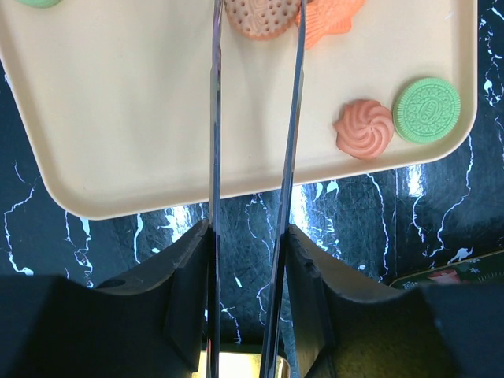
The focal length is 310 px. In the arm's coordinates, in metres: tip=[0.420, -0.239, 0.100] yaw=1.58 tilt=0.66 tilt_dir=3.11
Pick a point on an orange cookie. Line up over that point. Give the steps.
Orange cookie: at (261, 20)
Where the gripper would land: (247, 197)
Offset right in the picture ≈ 0.008 m
Offset up in the picture ≈ 0.115 m
Picture right, in the arm's axes = (cos(yaw), sin(yaw)) = (cos(1.58), sin(1.58)) = (-0.009, 1.000)
Picture up, in the arm's axes = (-sin(yaw), cos(yaw)) = (-1.000, -0.009)
Move = offset right × picture right + offset up × picture up = 0.008 × (-0.009, 1.000) + 0.115 × (-1.000, -0.009) = (-0.115, 0.007) m
Goal = tip + move = (0.420, -0.239) + (-0.115, 0.007) = (0.305, -0.232) m
Length of the move = √((-0.115)² + 0.007²) = 0.115 m
Lined up already (within 0.02 m)? 0.115 ≥ 0.02, so no
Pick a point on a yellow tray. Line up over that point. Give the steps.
Yellow tray: at (109, 75)
Where the gripper would land: (247, 197)
Offset right in the picture ≈ -0.096 m
Offset up in the picture ≈ 0.084 m
Picture right, in the arm's axes = (cos(yaw), sin(yaw)) = (cos(1.58), sin(1.58)) = (-0.009, 1.000)
Picture up, in the arm's axes = (-sin(yaw), cos(yaw)) = (-1.000, -0.009)
Move = offset right × picture right + offset up × picture up = -0.096 × (-0.009, 1.000) + 0.084 × (-1.000, -0.009) = (-0.083, -0.097) m
Goal = tip + move = (0.420, -0.239) + (-0.083, -0.097) = (0.337, -0.336) m
Length of the move = √((-0.083)² + (-0.097)²) = 0.128 m
Lined up already (within 0.02 m)? 0.128 ≥ 0.02, so no
